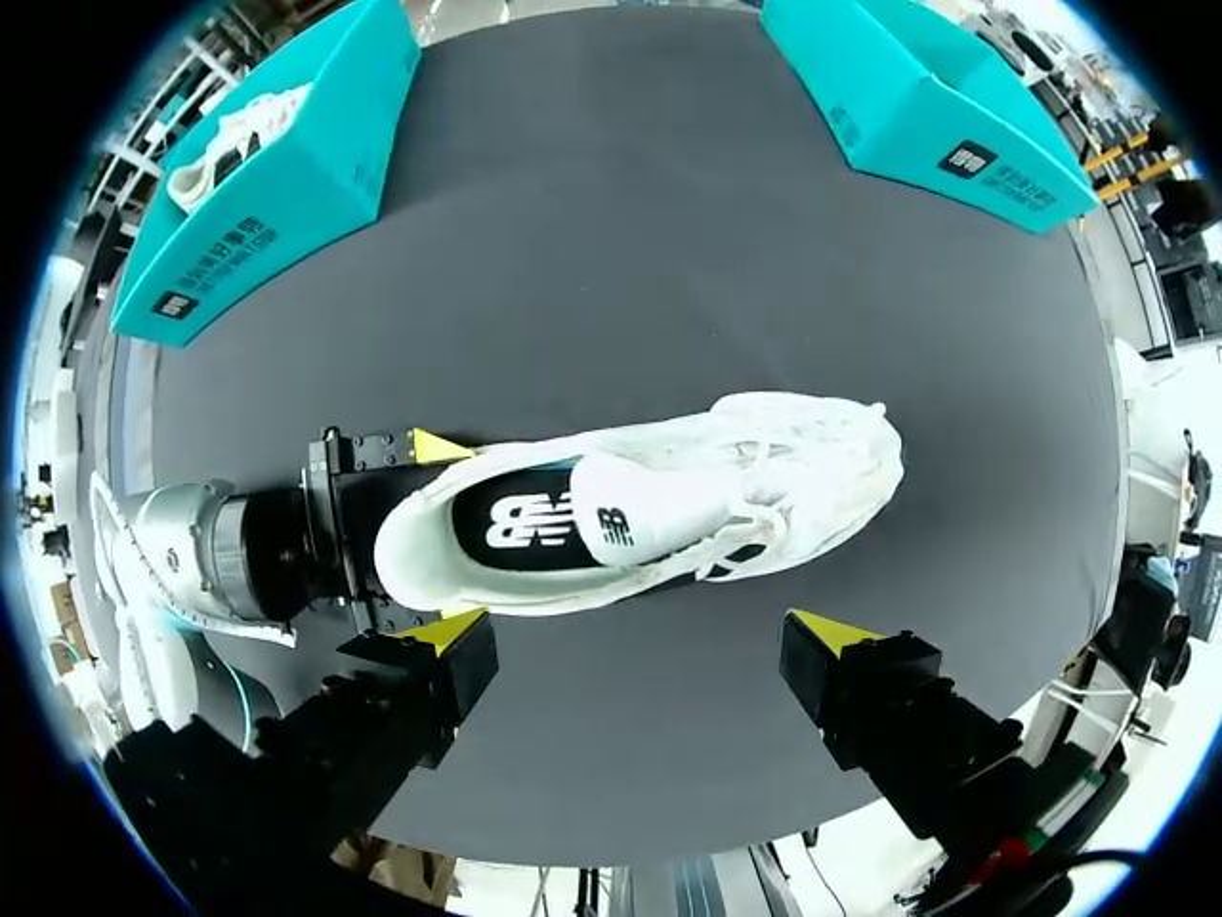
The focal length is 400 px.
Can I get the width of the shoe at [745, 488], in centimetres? 7.1 cm
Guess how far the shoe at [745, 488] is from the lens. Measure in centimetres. 17.5 cm
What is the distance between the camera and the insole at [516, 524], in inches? 8.3 in
